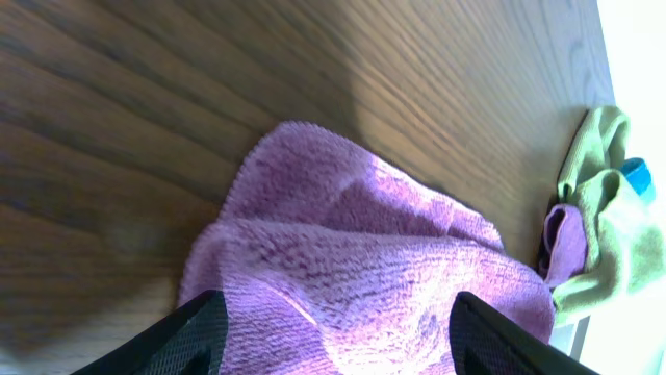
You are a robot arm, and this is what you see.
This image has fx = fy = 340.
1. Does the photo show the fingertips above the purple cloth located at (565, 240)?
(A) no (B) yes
A
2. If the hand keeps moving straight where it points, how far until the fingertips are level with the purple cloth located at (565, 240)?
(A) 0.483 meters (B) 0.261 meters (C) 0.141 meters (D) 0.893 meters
B
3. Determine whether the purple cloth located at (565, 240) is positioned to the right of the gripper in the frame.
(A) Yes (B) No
A
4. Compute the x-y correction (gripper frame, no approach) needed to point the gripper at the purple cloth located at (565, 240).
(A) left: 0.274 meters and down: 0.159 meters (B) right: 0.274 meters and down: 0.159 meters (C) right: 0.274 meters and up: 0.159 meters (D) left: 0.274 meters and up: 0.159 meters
B
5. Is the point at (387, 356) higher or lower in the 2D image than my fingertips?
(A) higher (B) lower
B
